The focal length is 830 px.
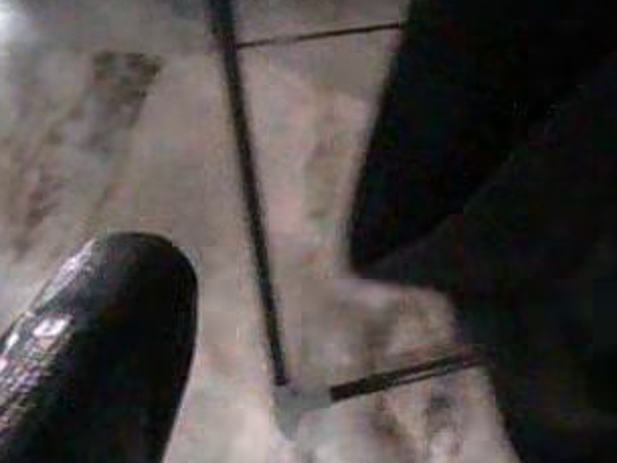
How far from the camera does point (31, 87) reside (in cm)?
111.8

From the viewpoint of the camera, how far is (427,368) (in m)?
0.808

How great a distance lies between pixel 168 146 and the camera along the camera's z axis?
104.0 centimetres

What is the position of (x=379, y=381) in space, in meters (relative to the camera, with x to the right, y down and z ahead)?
(0.070, 0.145, 0.796)

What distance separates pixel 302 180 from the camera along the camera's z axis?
99.5 cm

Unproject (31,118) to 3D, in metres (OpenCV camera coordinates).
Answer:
(-0.344, -0.142, 1.078)

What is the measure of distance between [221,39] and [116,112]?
1.640 ft

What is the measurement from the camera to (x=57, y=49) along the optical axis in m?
1.174

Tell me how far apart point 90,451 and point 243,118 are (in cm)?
58.4

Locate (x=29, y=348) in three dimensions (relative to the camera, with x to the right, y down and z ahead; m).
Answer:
(-0.023, 0.010, 0.073)

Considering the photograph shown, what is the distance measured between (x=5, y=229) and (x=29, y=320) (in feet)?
3.060

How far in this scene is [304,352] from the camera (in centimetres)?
83.7

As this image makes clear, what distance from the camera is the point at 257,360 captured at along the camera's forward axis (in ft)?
2.734

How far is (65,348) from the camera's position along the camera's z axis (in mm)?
73

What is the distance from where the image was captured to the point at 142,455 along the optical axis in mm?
84

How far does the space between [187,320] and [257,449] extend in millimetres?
696

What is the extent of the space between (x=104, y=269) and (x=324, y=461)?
2.305 ft

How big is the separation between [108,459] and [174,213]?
90.3 centimetres
